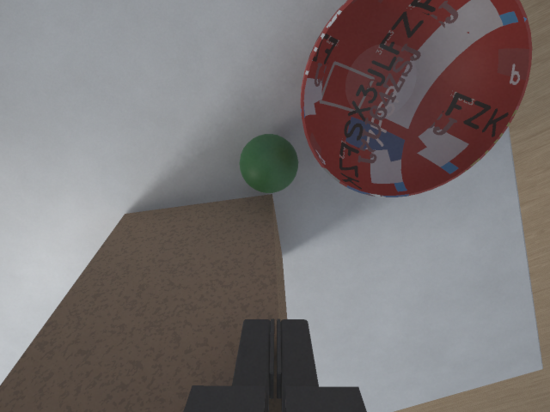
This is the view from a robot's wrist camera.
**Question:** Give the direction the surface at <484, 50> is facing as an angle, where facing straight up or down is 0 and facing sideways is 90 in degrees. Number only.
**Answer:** 59

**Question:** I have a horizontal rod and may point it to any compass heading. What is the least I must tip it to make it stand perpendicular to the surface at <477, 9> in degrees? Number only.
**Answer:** 24

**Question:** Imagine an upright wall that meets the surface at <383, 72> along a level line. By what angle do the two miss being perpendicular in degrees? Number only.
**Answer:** 0

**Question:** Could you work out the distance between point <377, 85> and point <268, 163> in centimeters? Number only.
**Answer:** 9

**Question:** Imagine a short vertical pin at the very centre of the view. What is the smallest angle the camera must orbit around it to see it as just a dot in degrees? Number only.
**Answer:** 31

